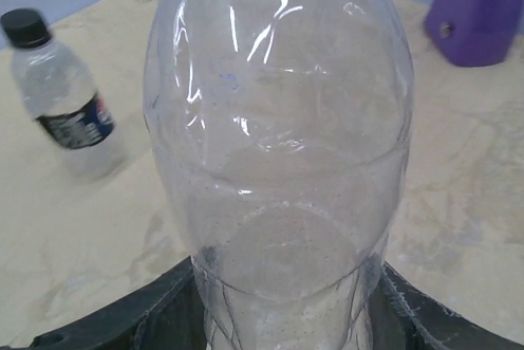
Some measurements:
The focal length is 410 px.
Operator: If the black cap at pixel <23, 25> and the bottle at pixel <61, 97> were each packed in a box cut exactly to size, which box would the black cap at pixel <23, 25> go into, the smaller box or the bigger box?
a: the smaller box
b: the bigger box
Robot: a
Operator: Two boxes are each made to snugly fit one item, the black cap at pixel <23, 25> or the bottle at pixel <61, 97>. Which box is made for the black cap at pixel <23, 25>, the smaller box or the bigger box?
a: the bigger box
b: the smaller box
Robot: b
